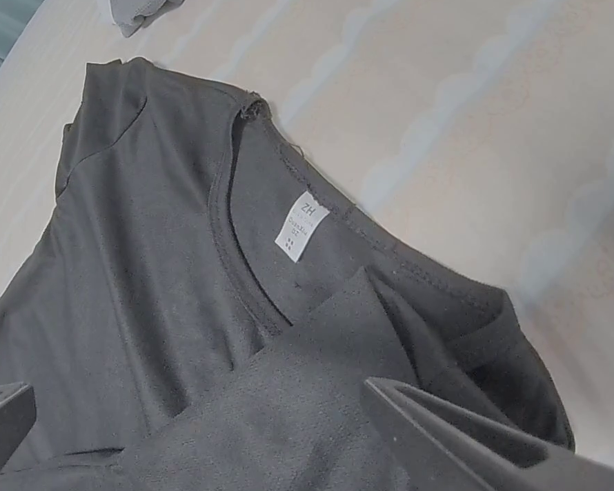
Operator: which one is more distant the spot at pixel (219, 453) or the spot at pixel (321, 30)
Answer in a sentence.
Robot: I'd go with the spot at pixel (321, 30).
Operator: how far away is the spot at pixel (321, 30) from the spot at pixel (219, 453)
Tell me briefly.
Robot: Around 249 millimeters.
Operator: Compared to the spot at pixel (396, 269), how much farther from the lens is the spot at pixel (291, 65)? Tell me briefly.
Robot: by 56 millimeters
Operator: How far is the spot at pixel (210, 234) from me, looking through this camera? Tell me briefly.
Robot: Looks like 208 millimeters.
